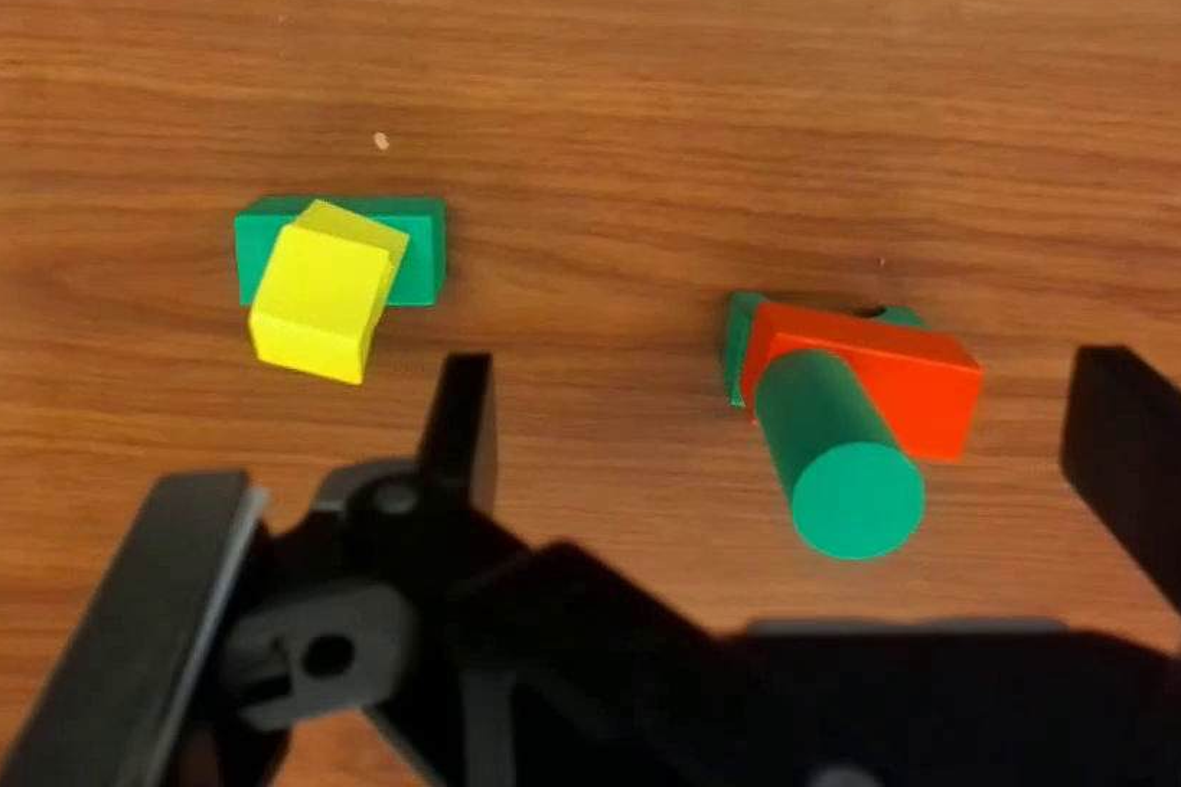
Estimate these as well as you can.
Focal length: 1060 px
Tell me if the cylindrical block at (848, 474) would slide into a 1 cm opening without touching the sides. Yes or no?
No.
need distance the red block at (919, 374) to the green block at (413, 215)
15.7 cm.
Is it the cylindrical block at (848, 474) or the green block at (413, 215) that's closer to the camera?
The cylindrical block.
